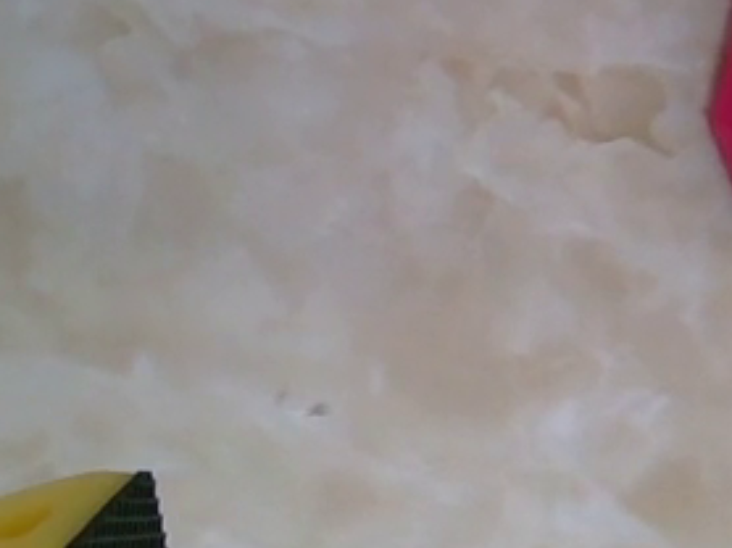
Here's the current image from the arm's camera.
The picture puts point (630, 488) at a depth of 29.4 centimeters.
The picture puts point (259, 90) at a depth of 27.2 centimeters.
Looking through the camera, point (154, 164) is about 26.2 centimeters away.
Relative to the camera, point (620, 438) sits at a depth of 29.4 centimeters.
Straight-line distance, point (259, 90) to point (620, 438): 13.9 centimeters.
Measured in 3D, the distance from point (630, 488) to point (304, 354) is 10.2 centimeters.
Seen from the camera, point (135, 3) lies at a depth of 26.5 centimeters.
